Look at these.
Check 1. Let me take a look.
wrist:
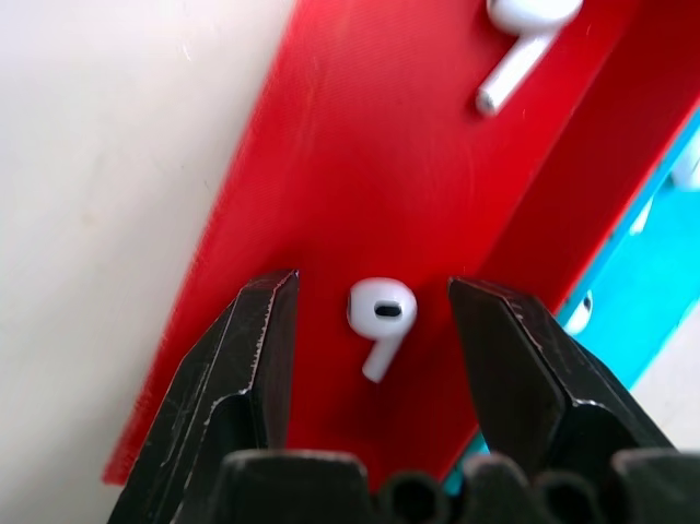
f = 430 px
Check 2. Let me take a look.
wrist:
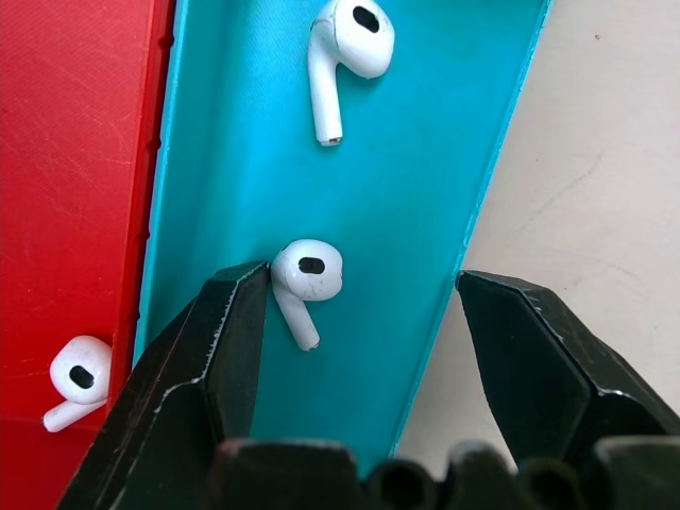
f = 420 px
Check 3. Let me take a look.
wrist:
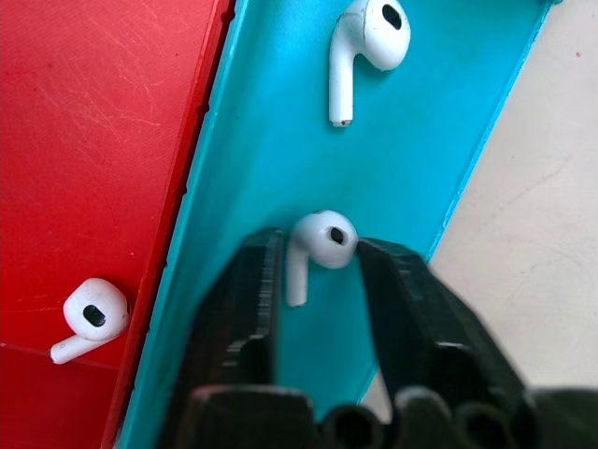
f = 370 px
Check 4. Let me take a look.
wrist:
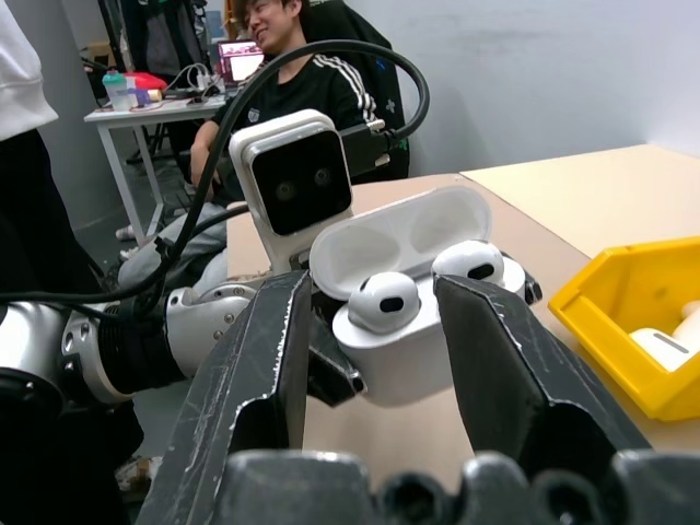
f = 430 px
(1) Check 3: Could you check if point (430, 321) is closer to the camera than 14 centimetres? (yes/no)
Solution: Yes
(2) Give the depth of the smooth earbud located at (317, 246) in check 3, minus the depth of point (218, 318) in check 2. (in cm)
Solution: 2.3 centimetres
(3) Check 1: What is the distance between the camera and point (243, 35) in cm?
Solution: 8.9 centimetres
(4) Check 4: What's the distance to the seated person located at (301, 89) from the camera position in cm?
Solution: 108.9 centimetres
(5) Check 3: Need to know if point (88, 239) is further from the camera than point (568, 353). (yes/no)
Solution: No
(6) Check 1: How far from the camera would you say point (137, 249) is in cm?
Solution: 10.0 centimetres
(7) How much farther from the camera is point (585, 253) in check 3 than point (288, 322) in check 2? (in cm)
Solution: 2.1 centimetres
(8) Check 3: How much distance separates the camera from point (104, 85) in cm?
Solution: 9.4 centimetres
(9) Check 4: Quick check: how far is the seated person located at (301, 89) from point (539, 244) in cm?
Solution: 79.5 centimetres
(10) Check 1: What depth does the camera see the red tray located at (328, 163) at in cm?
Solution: 9.8 centimetres
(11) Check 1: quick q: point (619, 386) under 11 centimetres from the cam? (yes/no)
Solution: Yes
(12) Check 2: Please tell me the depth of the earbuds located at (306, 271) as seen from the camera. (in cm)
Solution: 9.8 centimetres
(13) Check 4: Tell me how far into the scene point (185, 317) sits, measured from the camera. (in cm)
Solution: 25.1 centimetres
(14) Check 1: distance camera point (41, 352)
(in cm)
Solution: 10.4 centimetres
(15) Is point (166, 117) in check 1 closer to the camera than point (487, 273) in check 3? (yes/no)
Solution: Yes
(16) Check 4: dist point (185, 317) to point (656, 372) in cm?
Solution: 28.4 centimetres
